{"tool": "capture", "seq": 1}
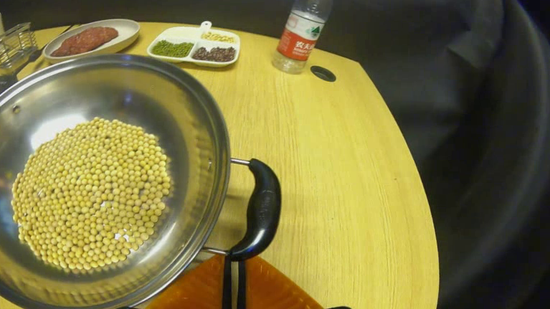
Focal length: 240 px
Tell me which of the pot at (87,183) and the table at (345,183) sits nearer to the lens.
The pot.

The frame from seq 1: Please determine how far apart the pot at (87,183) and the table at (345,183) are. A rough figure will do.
Approximately 0.28 metres.

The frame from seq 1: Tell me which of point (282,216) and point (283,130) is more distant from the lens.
It would be point (283,130).

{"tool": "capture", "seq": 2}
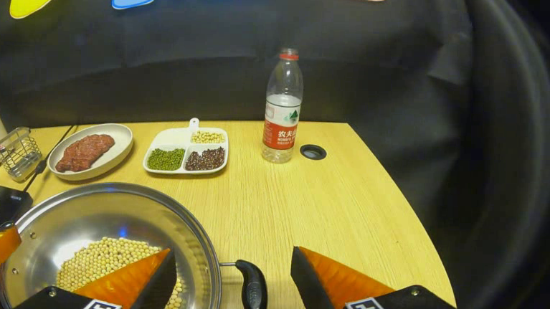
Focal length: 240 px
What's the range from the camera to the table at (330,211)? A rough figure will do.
The depth is 0.34 metres.

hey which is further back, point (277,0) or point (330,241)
Probably point (277,0).

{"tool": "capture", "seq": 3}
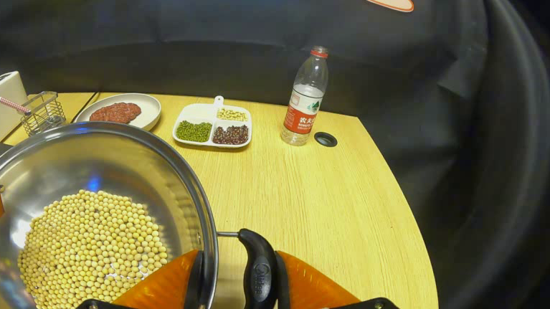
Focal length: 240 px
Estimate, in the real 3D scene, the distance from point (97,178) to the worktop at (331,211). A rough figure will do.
Around 0.33 metres.

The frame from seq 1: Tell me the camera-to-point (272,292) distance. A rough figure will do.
About 0.09 metres.

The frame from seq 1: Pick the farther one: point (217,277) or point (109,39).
Probably point (109,39).

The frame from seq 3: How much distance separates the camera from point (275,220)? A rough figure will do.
About 0.32 metres.

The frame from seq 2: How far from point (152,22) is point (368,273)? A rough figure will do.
I'd say 0.65 metres.

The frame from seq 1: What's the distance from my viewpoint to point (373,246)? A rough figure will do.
Maybe 0.22 metres.

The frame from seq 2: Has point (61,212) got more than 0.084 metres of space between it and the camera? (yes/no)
yes

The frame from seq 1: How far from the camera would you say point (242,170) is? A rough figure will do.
0.24 metres.

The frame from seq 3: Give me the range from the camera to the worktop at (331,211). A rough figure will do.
Around 0.36 metres.

